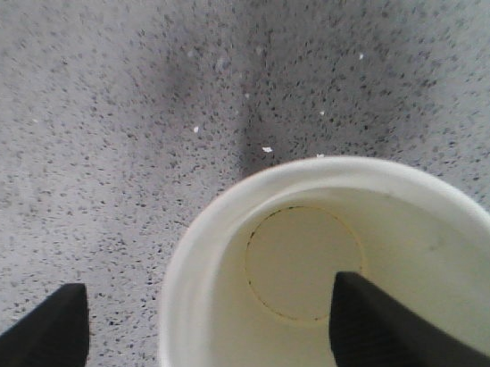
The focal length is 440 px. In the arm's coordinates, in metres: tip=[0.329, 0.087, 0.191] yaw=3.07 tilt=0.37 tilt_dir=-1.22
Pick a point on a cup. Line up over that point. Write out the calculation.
Cup: at (248, 362)
Spot straight below the gripper: (220, 279)
Error right in the picture ≈ 0.010 m
Error up in the picture ≈ -0.036 m
Picture right, in the arm's axes = (cos(yaw), sin(yaw)) = (cos(3.07), sin(3.07)) = (-0.997, 0.072)
Picture up, in the arm's axes = (-sin(yaw), cos(yaw)) = (-0.072, -0.997)
Move = error right · picture right + error up · picture up = 0.010 · (-0.997, 0.072) + (-0.036) · (-0.072, -0.997) = (-0.007, 0.037) m
New position = tip + move = (0.329, 0.087) + (-0.007, 0.037) = (0.322, 0.124) m
Distance to move = √((-0.007)² + 0.037²) = 0.038 m
Already lined up (within 0.02 m)? 0.038 ≥ 0.02, so no
